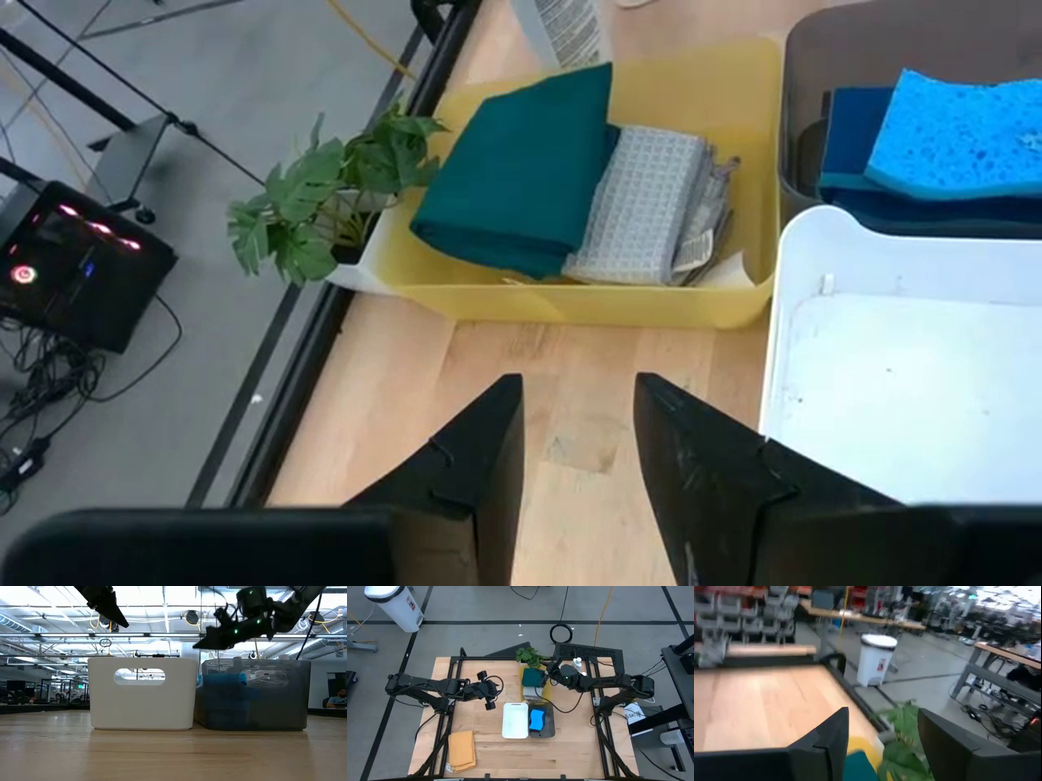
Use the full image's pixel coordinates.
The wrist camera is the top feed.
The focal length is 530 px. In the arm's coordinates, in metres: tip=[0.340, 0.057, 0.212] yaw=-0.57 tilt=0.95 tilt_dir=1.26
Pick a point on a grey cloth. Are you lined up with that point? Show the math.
Grey cloth: pixel (645, 189)
Where the gripper would land if lowered vertically: (682, 533)
Offset right in the picture ~ 0.013 m, ignoring height (the point only appears left of the landing spot because of the viewpoint)
Offset up in the picture ~ 0.190 m
Picture right, in the arm's axes = (cos(yaw), sin(yaw)) = (cos(-0.57), sin(-0.57)) = (0.842, -0.540)
Picture up, in the arm's axes = (-sin(yaw), cos(yaw)) = (0.540, 0.842)
Move = offset right * picture right + offset up * picture up = 0.013 * (0.842, -0.540) + 0.190 * (0.540, 0.842) = (0.114, 0.153) m
Goal = tip + move = (0.340, 0.057) + (0.114, 0.153) = (0.454, 0.210) m
Length of the move = sqrt(0.114**2 + 0.153**2) = 0.191 m
Lined up (within 0.02 m)? 0.191 >= 0.02, so no
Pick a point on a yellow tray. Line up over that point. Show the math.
Yellow tray: pixel (560, 297)
Where the gripper would land if lowered vertically: (682, 533)
Offset right in the picture ~ -0.048 m
Offset up in the picture ~ 0.130 m
Picture right, in the arm's axes = (cos(yaw), sin(yaw)) = (cos(-0.57), sin(-0.57)) = (0.842, -0.540)
Picture up, in the arm's axes = (-sin(yaw), cos(yaw)) = (0.540, 0.842)
Move = offset right * picture right + offset up * picture up = -0.048 * (0.842, -0.540) + 0.130 * (0.540, 0.842) = (0.030, 0.135) m
Goal = tip + move = (0.340, 0.057) + (0.030, 0.135) = (0.370, 0.192) m
Length of the move = sqrt(0.030**2 + 0.135**2) = 0.138 m
Already lined up (within 0.02 m)? 0.138 >= 0.02, so no
